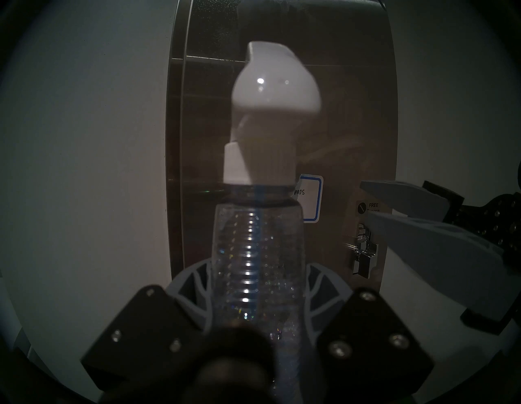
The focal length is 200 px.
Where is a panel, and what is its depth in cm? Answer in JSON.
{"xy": [352, 113], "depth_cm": 24.3}
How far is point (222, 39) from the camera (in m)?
0.18
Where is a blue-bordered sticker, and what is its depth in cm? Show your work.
Pixel: (313, 197)
Endpoints: (304, 222), (310, 174)
Size in the image = √((310 - 304)² + (222 - 174)²) = 48 px
Physical size ≈ 5.9 cm
Distance from the camera = focal length · physical size / size in the image = 200 · 5.9 / 48 = 24.6 cm
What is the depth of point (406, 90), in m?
0.35
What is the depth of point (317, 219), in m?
0.25
